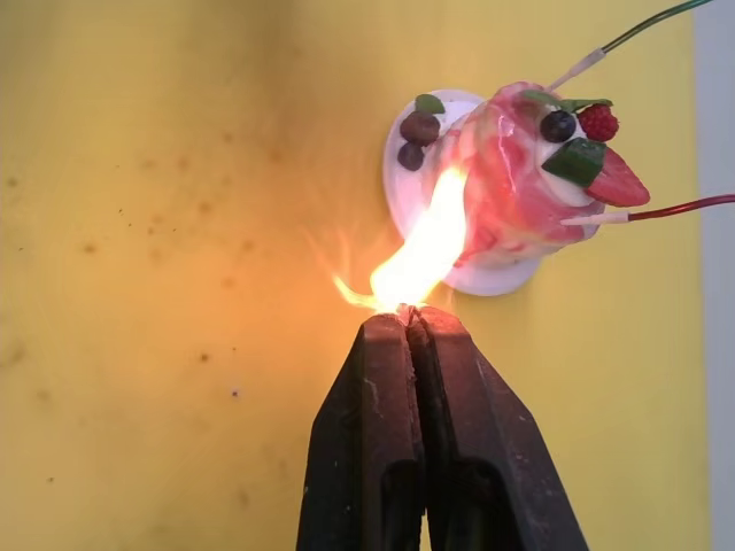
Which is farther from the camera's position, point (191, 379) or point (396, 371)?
point (191, 379)

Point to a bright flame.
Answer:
[424,254]

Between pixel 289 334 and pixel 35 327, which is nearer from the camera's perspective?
pixel 35 327

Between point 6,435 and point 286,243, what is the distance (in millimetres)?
125

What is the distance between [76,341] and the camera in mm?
164

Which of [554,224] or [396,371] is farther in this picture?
[554,224]

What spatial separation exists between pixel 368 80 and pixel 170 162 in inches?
4.60

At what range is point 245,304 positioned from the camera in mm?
196

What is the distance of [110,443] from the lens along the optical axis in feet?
0.536

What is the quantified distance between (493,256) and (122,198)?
0.574 feet

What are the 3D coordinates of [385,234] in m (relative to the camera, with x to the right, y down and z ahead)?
(0.008, -0.020, 0.237)

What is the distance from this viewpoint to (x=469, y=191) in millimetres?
214

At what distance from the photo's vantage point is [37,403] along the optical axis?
156mm

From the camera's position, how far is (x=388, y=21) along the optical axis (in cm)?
25.9

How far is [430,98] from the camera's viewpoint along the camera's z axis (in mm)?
249

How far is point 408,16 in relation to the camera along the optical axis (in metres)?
0.267

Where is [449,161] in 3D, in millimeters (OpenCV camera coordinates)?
(39, -55, 221)

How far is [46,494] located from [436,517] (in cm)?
15.5
